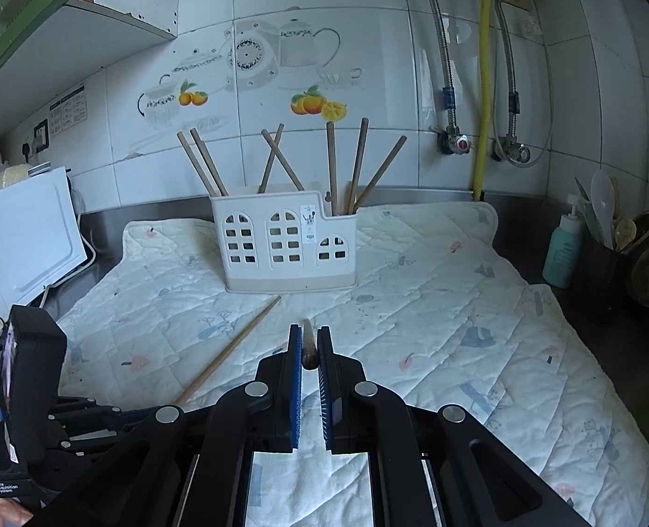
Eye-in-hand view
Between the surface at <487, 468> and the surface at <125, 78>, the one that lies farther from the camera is the surface at <125, 78>.
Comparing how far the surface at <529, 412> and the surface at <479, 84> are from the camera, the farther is the surface at <479, 84>.
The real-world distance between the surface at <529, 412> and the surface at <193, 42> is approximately 75.1 cm.
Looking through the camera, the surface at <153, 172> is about 51.3 cm away.
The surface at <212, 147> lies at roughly 49.3 cm from the camera.
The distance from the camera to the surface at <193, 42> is 39.3 cm.
